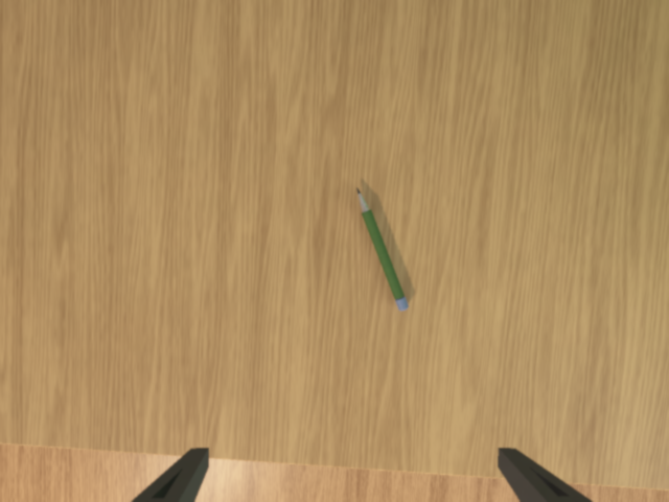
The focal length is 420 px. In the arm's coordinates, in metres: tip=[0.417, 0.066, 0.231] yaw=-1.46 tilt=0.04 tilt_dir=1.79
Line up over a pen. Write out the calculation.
Pen: at (383, 254)
Where the gripper would land: (344, 298)
Gap right in the picture ≈ 0.029 m
Gap up in the picture ≈ 0.036 m
Picture right, in the arm's axes = (cos(yaw), sin(yaw)) = (cos(-1.46), sin(-1.46)) = (0.111, -0.994)
Picture up, in the arm's axes = (-sin(yaw), cos(yaw)) = (0.994, 0.111)
Move = gap right · picture right + gap up · picture up = 0.029 · (0.111, -0.994) + 0.036 · (0.994, 0.111) = (0.039, -0.025) m
Goal = tip + move = (0.417, 0.066) + (0.039, -0.025) = (0.456, 0.041) m
Length of the move = √(0.039² + (-0.025)²) = 0.046 m
Lined up before moving (within 0.02 m)? 0.046 ≥ 0.02, so no
